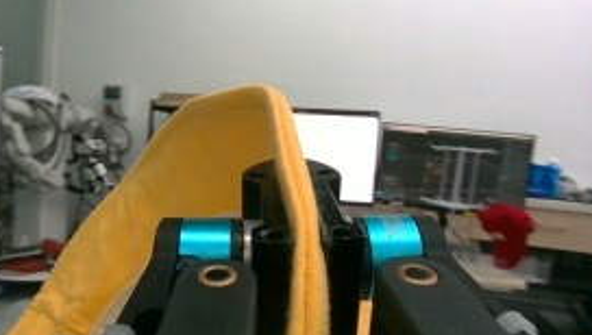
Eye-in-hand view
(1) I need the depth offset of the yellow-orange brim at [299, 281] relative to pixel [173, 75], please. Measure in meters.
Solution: -3.47 meters
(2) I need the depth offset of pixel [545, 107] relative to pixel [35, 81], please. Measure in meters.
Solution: -0.83 meters
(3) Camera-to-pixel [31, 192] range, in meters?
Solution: 2.94 meters
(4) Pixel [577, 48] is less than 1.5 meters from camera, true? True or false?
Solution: False
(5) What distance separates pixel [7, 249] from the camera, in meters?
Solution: 2.84 meters
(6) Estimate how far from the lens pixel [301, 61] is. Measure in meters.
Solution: 3.28 meters
